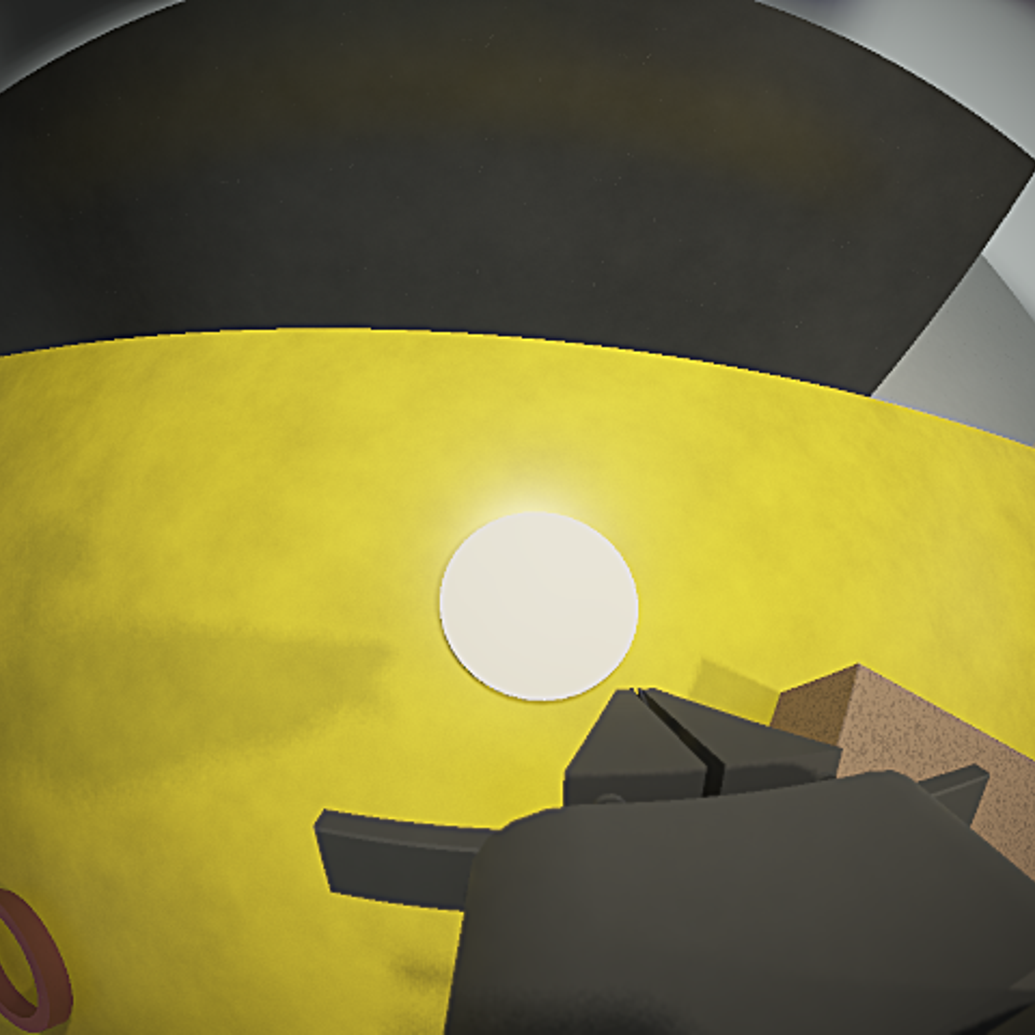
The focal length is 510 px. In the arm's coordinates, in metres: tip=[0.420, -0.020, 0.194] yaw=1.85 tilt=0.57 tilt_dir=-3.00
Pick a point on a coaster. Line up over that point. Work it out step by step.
Coaster: pixel (537, 606)
Spot straight below the gripper: (573, 729)
Gap right in the image ≈ -0.018 m
Gap up in the image ≈ 0.063 m
Image right, in the arm's axes = (cos(yaw), sin(yaw)) = (cos(1.85), sin(1.85)) = (-0.276, 0.961)
Image up, in the arm's axes = (-sin(yaw), cos(yaw)) = (-0.961, -0.276)
Move = gap right * image right + gap up * image up = -0.018 * (-0.276, 0.961) + 0.063 * (-0.961, -0.276) = (-0.056, -0.035) m
New position = tip + move = (0.420, -0.020) + (-0.056, -0.035) = (0.364, -0.055) m
Distance to move = sqrt((-0.056)^2 + (-0.035)^2) = 0.066 m
Already lined up (within 0.02 m)? 0.066 >= 0.02, so no
